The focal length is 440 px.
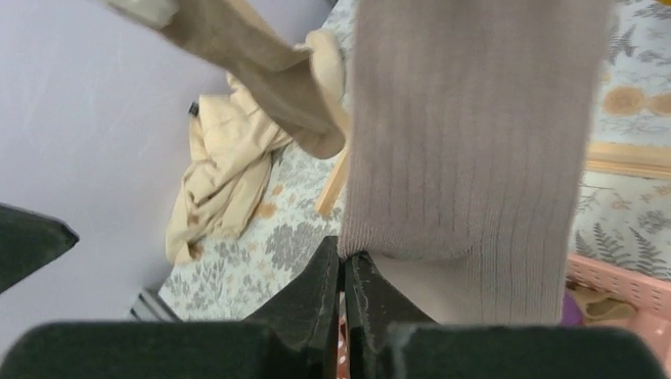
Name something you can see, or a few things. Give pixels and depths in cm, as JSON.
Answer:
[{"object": "long grey-beige ribbed sock", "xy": [472, 125], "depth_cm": 13.9}]

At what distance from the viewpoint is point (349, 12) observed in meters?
0.881

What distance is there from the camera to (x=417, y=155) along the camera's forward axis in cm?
13.6

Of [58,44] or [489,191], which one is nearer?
[489,191]

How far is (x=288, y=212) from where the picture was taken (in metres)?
0.717

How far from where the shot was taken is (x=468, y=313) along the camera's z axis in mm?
157

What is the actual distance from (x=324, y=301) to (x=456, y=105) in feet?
0.262

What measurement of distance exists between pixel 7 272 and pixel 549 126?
23.1cm

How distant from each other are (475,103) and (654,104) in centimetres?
44.6

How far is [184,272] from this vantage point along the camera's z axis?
31.82 inches

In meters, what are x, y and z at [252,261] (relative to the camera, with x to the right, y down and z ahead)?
(-0.134, 0.115, 0.717)

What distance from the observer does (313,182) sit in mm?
717

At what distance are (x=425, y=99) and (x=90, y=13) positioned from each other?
72.4cm

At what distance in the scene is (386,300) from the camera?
88 mm

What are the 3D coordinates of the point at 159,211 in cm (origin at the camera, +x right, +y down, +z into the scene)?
(-33.3, 4.3, 84.3)

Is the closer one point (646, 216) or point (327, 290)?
point (327, 290)

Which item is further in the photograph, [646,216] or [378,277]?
[646,216]

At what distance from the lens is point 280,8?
90.0 centimetres
